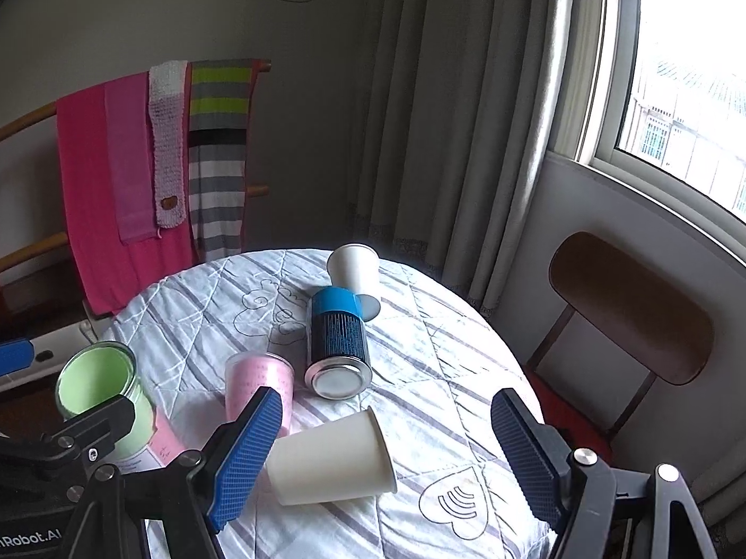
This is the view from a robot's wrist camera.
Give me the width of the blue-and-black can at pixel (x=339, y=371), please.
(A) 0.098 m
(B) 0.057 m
B
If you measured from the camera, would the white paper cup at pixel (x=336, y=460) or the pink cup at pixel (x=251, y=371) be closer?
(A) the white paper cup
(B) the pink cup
A
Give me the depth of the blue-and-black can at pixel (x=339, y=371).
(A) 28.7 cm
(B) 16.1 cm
A
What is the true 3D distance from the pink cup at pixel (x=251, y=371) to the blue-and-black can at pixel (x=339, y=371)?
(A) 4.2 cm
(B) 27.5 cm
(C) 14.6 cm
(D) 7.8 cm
D
